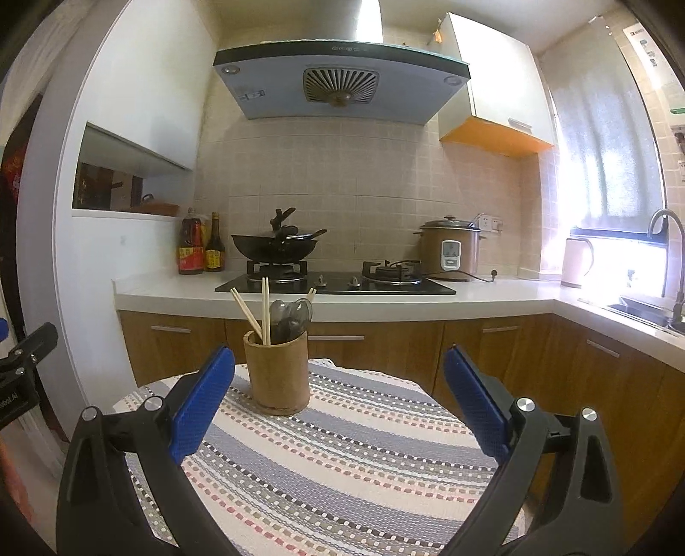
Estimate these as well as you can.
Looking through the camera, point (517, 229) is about 50 inches away.
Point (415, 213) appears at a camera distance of 48 inches.
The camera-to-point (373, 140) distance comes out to 46 inches.
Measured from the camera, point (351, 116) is 44 inches away.
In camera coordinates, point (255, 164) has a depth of 45 inches.
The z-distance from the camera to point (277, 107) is 41 inches.
